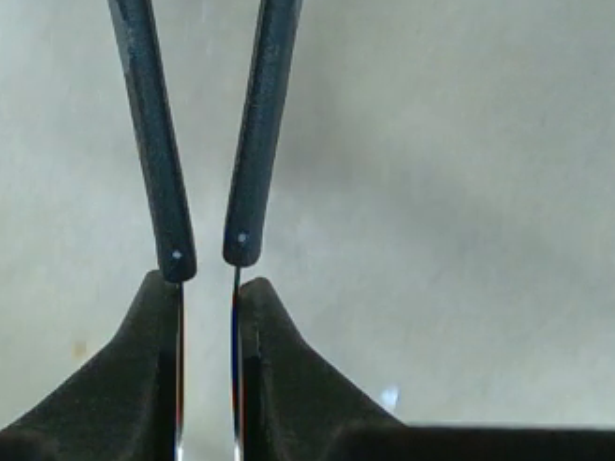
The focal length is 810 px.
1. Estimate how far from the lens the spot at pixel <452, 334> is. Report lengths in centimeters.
The camera is 19.2cm from the spot at pixel <452, 334>.
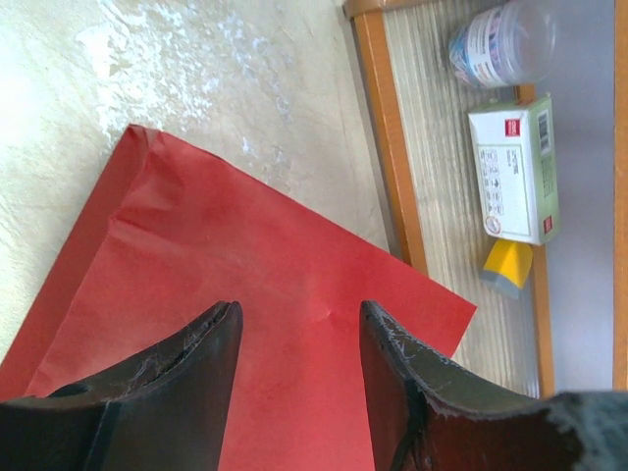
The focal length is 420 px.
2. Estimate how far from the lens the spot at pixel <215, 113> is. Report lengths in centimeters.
The camera is 25.6cm from the spot at pixel <215, 113>.
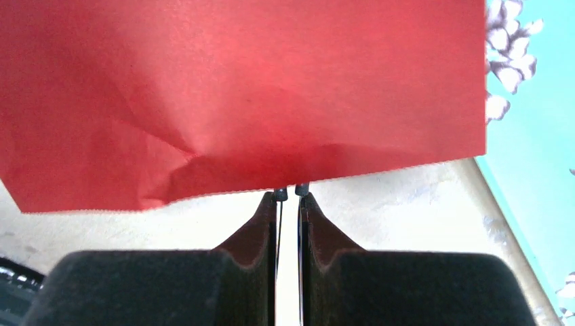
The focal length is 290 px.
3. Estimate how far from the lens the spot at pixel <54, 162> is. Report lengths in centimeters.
The camera is 14.2cm from the spot at pixel <54, 162>.
